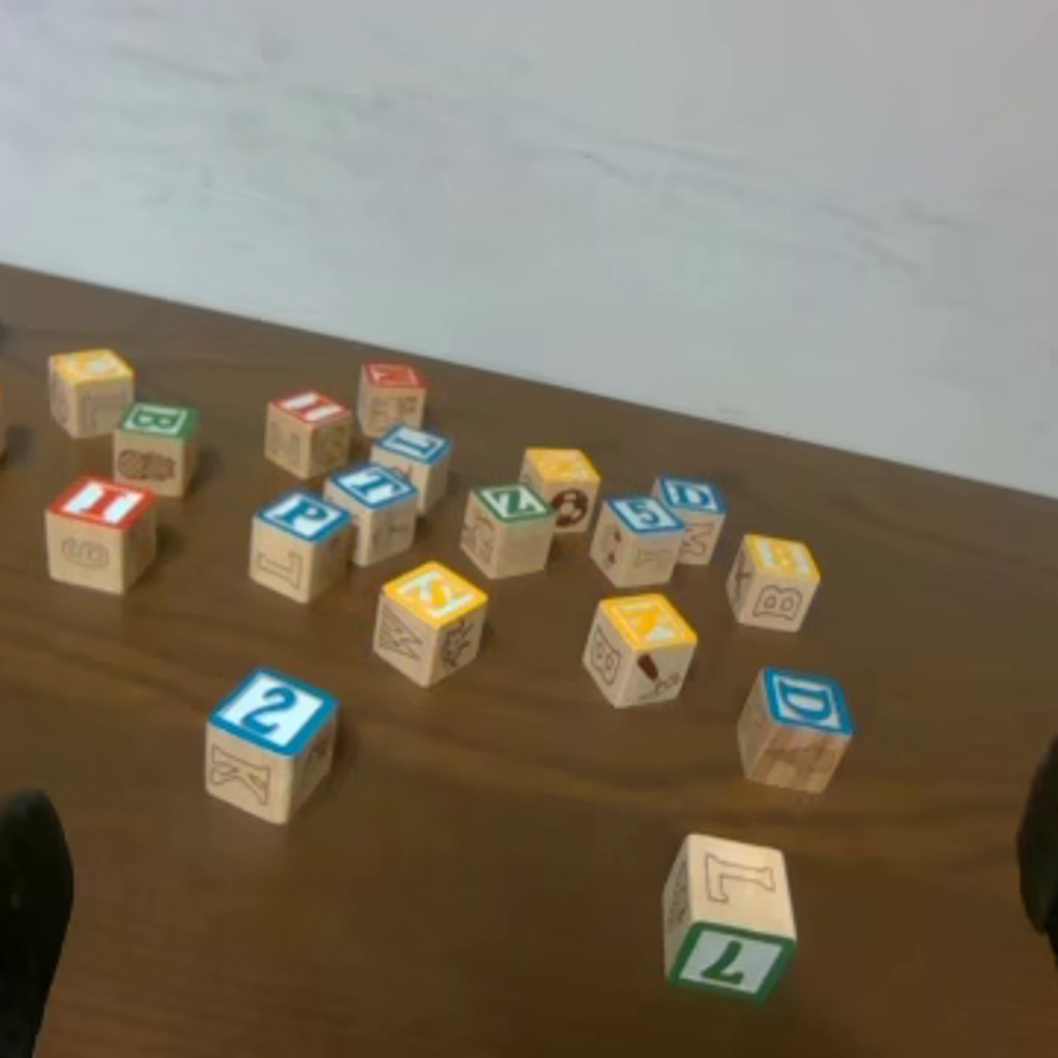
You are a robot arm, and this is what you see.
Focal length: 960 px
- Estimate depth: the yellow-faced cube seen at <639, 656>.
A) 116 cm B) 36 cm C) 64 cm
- B
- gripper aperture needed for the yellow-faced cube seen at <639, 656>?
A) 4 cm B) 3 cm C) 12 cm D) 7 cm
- A
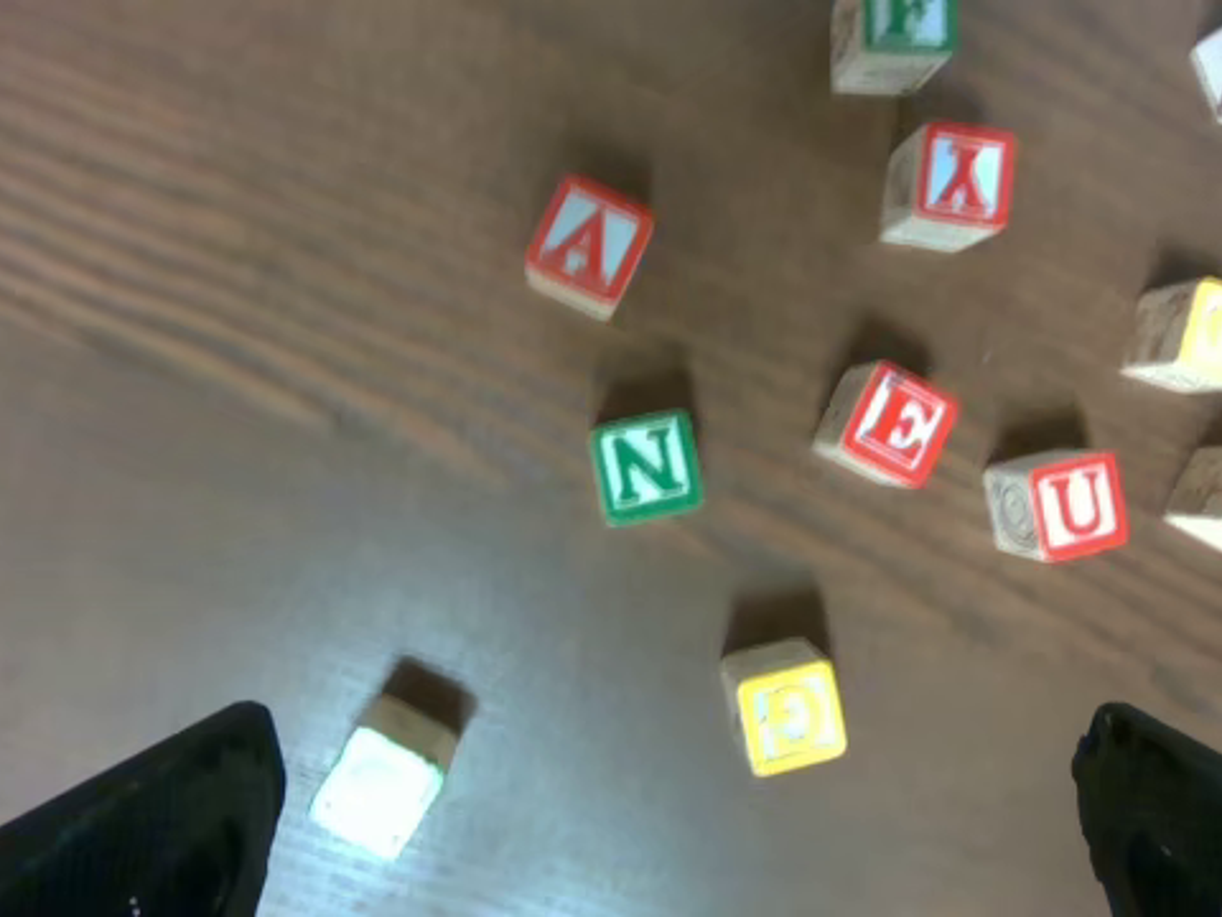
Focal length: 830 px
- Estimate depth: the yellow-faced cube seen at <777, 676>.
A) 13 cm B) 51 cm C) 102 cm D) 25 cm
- D
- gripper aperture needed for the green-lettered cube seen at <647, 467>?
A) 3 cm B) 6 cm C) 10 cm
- A
